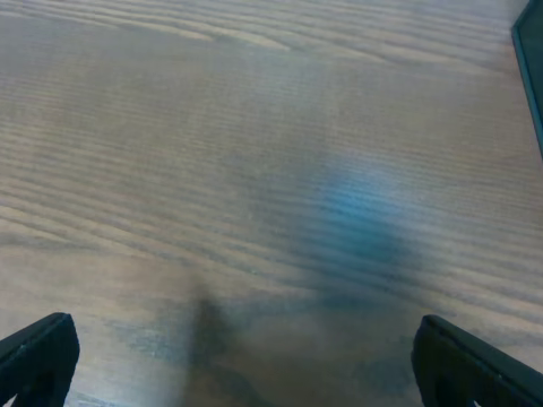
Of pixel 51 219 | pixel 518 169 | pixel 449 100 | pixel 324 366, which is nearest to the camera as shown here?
pixel 324 366

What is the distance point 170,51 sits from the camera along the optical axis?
0.273 meters

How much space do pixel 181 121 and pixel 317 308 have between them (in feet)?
0.476

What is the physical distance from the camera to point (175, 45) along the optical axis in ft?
0.909

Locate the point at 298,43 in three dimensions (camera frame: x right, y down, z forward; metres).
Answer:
(0.020, -0.123, 0.284)

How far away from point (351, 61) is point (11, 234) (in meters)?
0.252

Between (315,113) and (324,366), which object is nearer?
(324,366)

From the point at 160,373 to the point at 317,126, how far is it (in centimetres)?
17.1

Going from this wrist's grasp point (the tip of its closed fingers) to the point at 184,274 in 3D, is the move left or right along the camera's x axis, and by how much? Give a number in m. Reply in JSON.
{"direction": "left", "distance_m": 0.037}

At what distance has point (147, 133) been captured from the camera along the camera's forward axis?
233 millimetres

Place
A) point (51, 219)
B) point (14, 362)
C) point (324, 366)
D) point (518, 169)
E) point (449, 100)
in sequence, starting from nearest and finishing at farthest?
point (14, 362) < point (324, 366) < point (51, 219) < point (518, 169) < point (449, 100)

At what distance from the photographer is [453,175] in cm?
22.9

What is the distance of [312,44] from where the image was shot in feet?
0.932

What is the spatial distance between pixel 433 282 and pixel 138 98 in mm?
215

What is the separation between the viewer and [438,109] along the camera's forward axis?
0.841 feet

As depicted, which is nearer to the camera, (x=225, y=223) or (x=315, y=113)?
(x=225, y=223)

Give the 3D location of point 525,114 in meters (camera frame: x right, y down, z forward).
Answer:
(0.168, -0.059, 0.257)

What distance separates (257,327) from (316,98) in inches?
6.20

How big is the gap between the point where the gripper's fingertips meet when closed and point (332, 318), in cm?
9.8

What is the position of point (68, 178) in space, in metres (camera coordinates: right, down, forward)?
(-0.124, -0.015, 0.213)

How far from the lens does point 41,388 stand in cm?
7.8

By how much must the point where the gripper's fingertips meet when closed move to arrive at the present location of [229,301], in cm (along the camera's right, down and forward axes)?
(-1.3, 1.5, 8.9)

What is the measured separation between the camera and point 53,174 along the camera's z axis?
214 mm

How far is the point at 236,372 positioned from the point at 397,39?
26.5 cm

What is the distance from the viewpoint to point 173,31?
286 mm

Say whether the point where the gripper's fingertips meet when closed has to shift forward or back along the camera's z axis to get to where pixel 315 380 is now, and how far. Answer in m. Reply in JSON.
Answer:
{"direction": "forward", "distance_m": 0.074}

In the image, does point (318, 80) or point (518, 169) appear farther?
point (318, 80)
